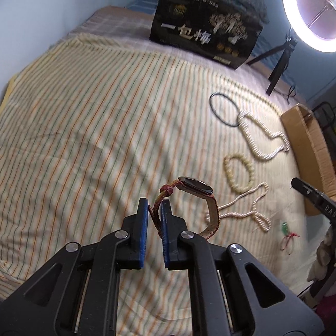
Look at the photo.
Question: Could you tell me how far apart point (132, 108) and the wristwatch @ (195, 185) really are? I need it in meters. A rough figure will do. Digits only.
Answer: 0.13

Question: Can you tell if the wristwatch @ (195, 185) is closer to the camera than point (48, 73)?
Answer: Yep.

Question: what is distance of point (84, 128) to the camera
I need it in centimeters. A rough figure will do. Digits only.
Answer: 17

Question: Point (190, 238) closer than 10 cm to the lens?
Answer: Yep.

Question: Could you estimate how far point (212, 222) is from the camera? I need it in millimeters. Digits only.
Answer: 129

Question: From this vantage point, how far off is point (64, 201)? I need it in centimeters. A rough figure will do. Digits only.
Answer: 14

